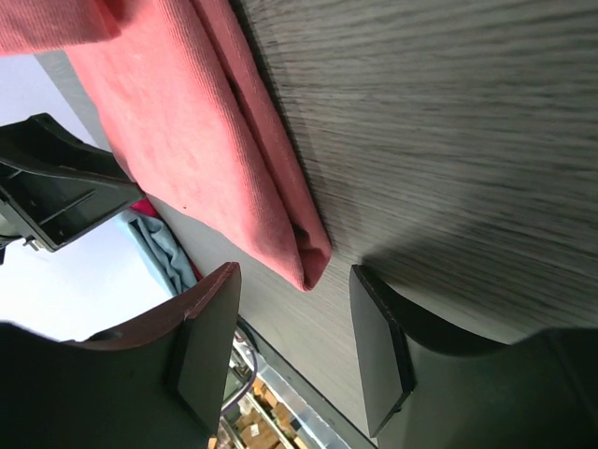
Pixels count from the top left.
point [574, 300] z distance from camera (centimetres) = 7.8
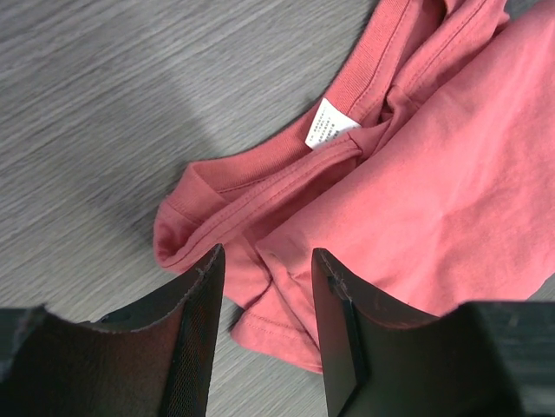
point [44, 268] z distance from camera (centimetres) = 15.0
